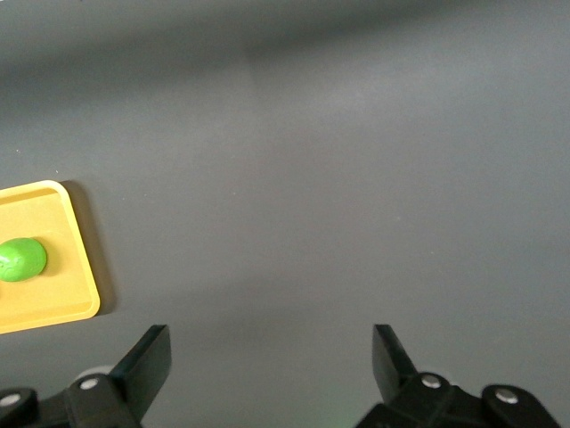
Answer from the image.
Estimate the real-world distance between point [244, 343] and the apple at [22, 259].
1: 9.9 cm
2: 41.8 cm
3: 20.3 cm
2
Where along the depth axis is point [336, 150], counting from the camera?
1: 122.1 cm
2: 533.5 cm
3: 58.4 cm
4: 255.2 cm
3
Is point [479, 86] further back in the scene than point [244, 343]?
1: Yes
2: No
2
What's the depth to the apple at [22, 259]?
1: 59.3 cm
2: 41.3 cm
1
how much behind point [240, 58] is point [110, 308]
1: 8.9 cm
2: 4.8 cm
1
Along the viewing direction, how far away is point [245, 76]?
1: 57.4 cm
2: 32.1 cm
1
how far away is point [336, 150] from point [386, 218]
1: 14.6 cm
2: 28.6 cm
1
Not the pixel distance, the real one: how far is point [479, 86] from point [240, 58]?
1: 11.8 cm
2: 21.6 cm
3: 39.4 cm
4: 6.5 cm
3
